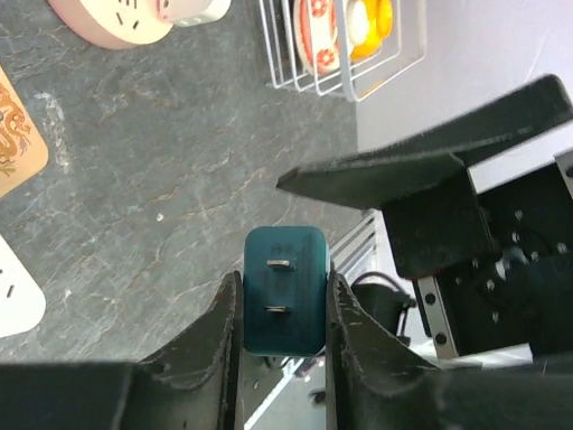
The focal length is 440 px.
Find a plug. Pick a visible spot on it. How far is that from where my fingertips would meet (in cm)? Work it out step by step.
Where the fingertips would meet: at (290, 280), depth ≈ 14.9 cm
Plug: at (287, 263), depth ≈ 13.4 cm
Ahead = object depth − fingertip depth = 13.4 − 14.9 = -1.5 cm
Right of the fingertips ≈ -0.1 cm
Down from the fingertips ≈ -0.7 cm
Straight-line distance = √(ahead² + right² + down²) = √((-1.5)² + (-0.1)² + (-0.7)²) = 1.7 cm
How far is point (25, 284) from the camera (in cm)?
24.6
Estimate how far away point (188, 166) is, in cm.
39.8
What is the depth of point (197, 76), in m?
0.399
